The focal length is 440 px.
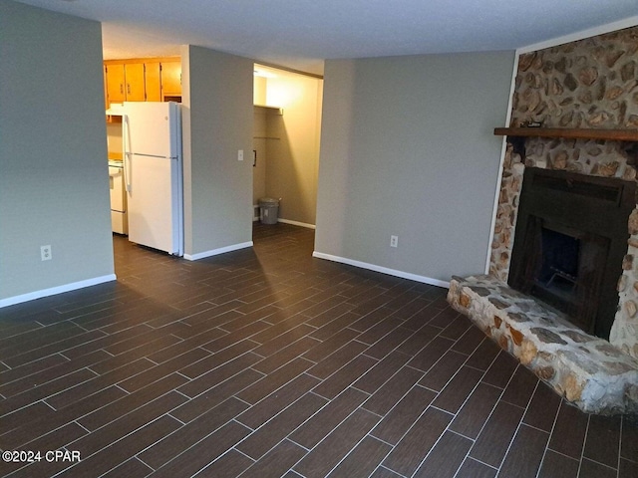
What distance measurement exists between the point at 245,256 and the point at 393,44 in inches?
110

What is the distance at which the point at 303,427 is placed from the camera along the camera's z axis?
7.20ft

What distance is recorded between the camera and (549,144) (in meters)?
3.44

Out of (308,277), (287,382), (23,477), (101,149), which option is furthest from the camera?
(308,277)

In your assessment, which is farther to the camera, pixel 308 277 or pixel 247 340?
pixel 308 277

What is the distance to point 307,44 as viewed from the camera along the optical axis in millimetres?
4074

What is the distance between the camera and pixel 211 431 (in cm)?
212

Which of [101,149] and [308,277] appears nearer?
[101,149]

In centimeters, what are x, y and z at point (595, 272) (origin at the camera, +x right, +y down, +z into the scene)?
(187, 23, 298)

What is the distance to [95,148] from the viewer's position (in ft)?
12.5

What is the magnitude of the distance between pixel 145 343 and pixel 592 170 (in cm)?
328

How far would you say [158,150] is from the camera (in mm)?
4793

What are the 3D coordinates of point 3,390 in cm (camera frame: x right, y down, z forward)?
(-168, 81, 234)

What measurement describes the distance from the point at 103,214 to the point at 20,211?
0.68 m

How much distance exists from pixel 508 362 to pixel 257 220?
5.02 meters

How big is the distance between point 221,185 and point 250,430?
135 inches

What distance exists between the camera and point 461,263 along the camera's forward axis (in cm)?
432

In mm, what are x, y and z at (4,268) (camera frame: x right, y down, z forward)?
(-2419, 226, 3381)

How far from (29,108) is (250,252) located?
273cm

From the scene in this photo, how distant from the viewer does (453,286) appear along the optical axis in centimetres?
395

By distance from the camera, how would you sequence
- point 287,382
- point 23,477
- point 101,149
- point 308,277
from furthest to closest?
point 308,277
point 101,149
point 287,382
point 23,477

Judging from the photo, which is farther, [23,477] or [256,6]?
[256,6]

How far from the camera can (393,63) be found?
14.5ft
